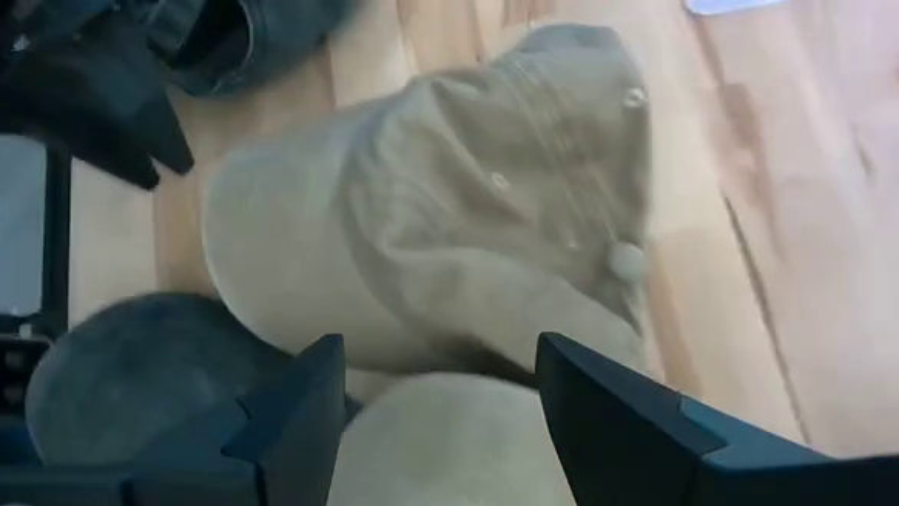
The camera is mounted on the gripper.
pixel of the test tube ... not in the image
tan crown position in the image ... <451, 216>
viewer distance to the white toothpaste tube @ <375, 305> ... no white toothpaste tube in view
